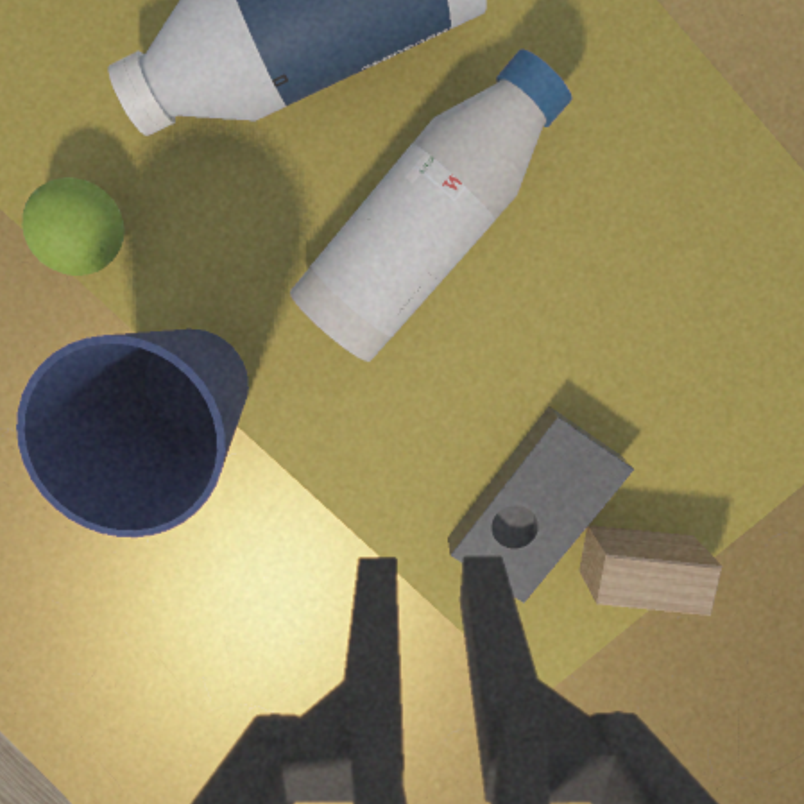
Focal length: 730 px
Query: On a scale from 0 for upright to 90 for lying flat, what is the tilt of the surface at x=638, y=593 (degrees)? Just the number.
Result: 90
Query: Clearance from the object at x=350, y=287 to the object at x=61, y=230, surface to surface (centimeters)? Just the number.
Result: 8.0
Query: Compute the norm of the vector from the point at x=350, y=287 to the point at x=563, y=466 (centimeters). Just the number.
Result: 13.4
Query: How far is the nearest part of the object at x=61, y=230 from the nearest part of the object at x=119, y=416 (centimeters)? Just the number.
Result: 3.7
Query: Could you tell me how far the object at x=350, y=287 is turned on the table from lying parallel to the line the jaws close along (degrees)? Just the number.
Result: 48
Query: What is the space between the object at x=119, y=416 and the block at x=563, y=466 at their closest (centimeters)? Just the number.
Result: 12.2
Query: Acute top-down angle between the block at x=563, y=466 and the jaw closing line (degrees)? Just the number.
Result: 55
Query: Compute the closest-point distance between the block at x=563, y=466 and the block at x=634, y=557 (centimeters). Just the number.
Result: 0.9
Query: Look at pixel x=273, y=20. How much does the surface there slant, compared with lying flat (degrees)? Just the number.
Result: 9
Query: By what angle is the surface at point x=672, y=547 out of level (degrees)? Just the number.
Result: 90
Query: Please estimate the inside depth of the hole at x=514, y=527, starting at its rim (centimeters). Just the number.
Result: 1.2
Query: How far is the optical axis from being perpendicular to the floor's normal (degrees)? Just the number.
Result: 77
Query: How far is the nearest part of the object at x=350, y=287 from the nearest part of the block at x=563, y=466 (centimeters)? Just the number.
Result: 8.4
